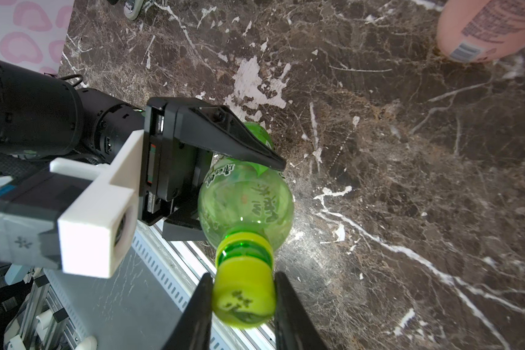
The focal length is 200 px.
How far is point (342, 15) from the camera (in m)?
0.244
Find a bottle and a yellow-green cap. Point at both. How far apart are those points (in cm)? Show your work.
Bottle: at (245, 198), depth ≈ 12.6 cm
Yellow-green cap: at (243, 291), depth ≈ 8.0 cm
Offset in the image plane ≈ 2.8 cm
Depth offset = 12.6 − 8.0 = 4.6 cm
Total distance = √(offset in the image plane² + depth offset²) = √(2.8² + 4.6²) = 5.4 cm
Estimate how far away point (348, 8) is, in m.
0.242
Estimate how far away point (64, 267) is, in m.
0.091
